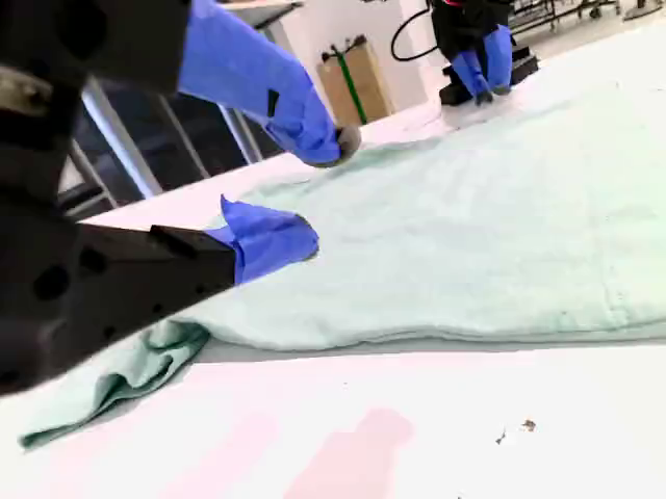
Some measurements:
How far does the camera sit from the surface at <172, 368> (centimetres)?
About 16.2 centimetres from the camera.
